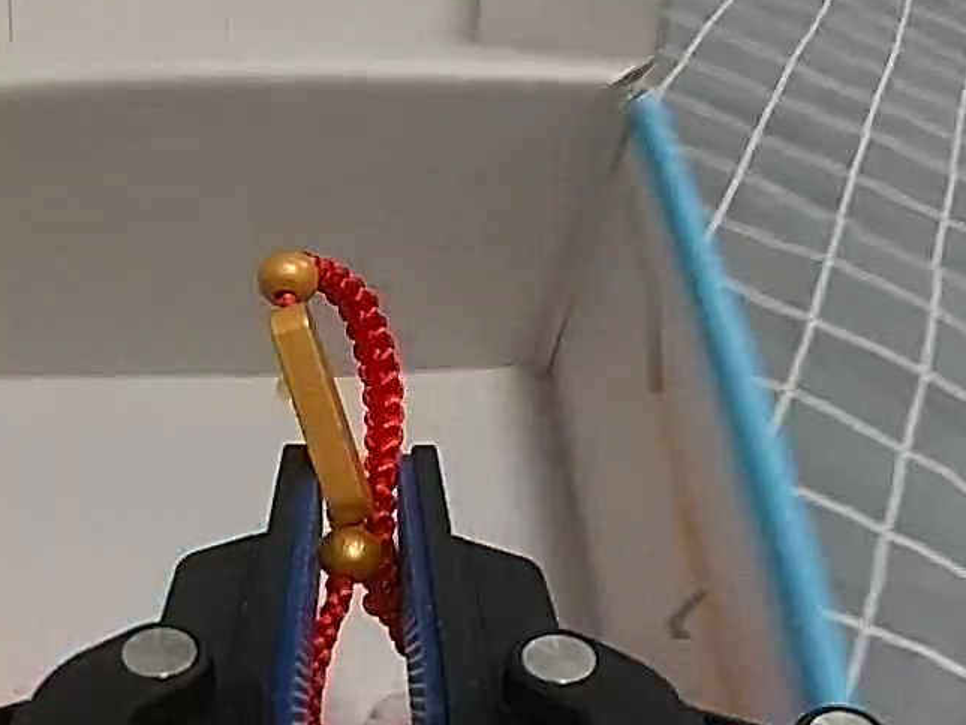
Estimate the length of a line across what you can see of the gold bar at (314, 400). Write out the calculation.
True span ≈ 2.9 cm
Endpoints: (282, 305), (357, 525)
Apparent span = √((357 − 282)² + (525 − 305)²) = 232 px
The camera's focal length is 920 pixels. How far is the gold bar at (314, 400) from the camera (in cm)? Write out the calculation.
Distance from the camera = focal length × true span / apparent span = 920 × 2.9 / 232 = 11.5 cm
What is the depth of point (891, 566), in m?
0.246
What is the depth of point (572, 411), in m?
0.267
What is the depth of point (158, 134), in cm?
21.2
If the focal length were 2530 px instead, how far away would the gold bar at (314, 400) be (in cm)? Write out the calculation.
Distance from the camera = focal length × true span / apparent span = 2530 × 2.9 / 232 = 31.6 cm
